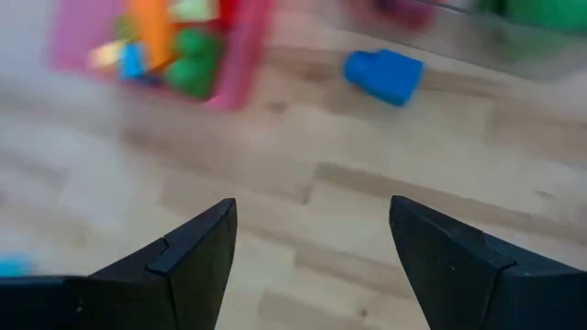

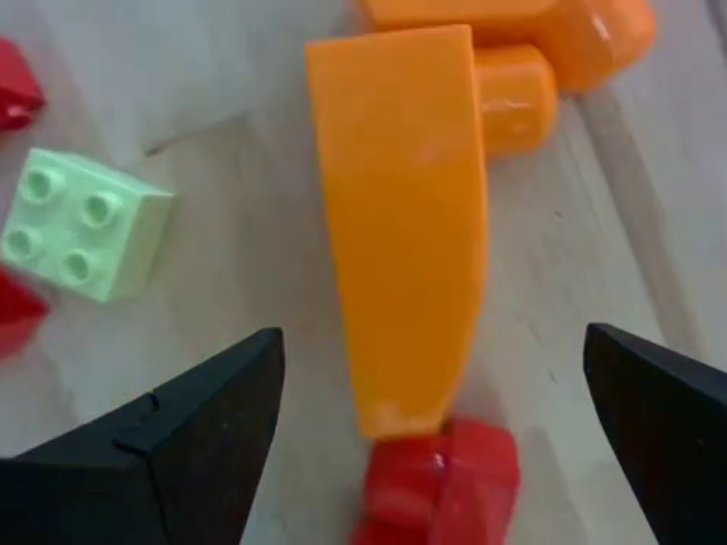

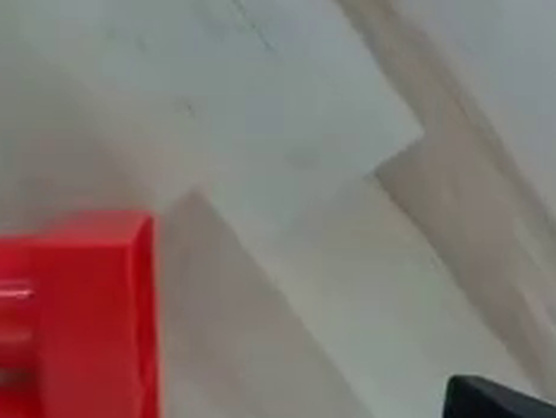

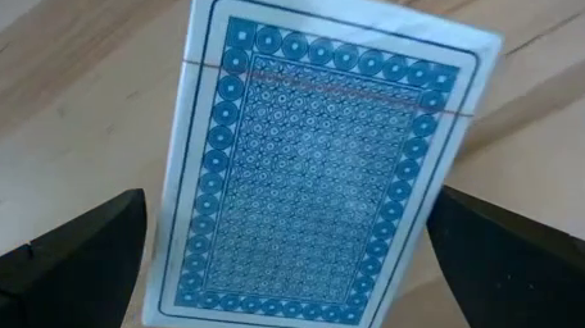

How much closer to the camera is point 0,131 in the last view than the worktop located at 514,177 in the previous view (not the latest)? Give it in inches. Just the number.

3.0

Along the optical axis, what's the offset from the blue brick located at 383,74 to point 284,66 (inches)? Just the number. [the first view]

2.1

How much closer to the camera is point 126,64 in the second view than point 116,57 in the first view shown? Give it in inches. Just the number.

5.8

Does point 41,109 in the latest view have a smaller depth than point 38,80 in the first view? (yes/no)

yes

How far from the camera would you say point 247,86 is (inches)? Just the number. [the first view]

11.5

